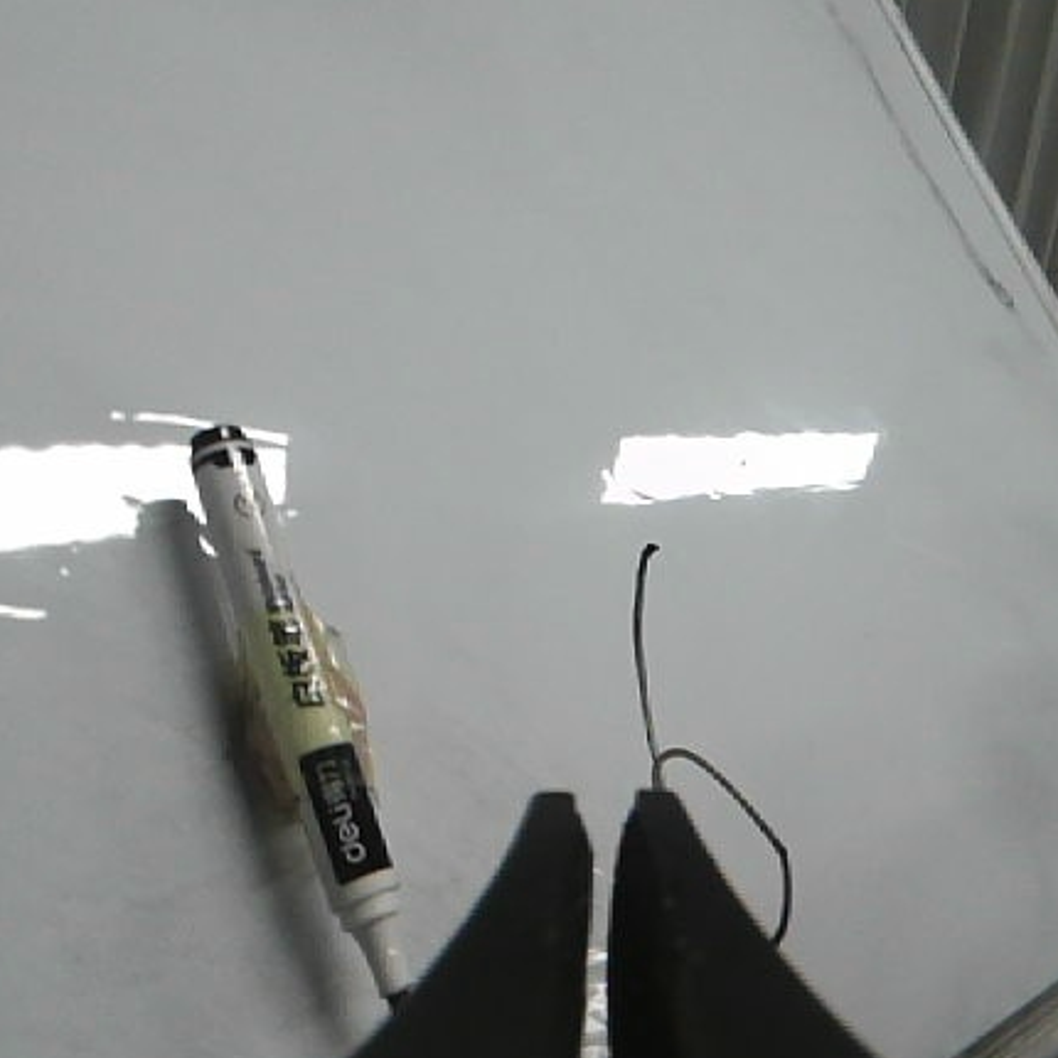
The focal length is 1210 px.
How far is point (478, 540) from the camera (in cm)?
35.3
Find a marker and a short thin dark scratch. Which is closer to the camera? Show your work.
Marker: pixel (303, 712), depth ≈ 26.3 cm
Short thin dark scratch: pixel (992, 281), depth ≈ 65.6 cm
Compare the depths: 26.3 < 65.6
Closer: marker
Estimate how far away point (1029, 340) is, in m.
0.651
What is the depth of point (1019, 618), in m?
0.509
